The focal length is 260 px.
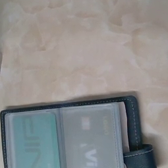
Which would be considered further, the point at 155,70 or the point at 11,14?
the point at 11,14

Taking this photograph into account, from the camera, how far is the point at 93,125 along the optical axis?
222mm

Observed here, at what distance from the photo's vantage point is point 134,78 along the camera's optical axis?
0.217 m

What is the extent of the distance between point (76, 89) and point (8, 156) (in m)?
0.105

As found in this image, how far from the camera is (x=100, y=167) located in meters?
0.217

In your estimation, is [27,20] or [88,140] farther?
[27,20]

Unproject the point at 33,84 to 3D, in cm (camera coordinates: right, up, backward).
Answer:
(-5.2, 0.0, -27.6)

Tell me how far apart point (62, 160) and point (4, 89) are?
0.363 ft

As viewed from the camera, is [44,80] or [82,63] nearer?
[82,63]

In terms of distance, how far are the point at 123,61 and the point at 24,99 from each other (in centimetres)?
12.0

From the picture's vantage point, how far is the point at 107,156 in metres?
0.214

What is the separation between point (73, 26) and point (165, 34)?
90 mm

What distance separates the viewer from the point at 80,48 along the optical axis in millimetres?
247

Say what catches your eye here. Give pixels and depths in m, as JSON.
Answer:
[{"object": "teal card", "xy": [34, 156], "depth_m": 0.257}, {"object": "grey card", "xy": [93, 163], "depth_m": 0.221}, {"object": "open card holder", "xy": [134, 116], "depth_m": 0.210}]

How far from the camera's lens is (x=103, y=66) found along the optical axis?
233mm

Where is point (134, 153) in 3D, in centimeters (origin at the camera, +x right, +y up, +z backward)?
(3.9, -5.4, -20.0)

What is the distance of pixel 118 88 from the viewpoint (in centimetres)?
22.4

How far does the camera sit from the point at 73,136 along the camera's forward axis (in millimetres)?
234
